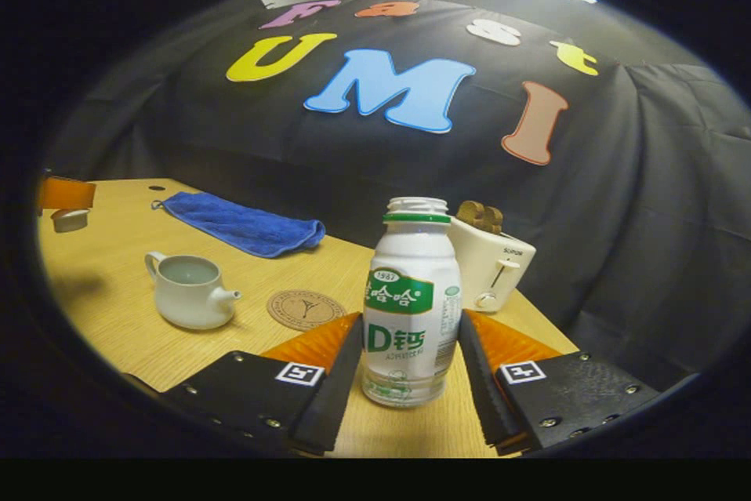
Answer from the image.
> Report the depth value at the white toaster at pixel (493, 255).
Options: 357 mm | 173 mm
357 mm
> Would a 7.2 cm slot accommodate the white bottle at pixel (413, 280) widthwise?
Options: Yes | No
Yes
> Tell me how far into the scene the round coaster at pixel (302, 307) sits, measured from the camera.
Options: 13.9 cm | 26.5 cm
26.5 cm
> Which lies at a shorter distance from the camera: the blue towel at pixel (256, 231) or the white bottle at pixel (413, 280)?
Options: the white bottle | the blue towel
the white bottle
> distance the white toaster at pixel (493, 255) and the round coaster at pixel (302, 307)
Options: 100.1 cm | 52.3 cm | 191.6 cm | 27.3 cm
27.3 cm
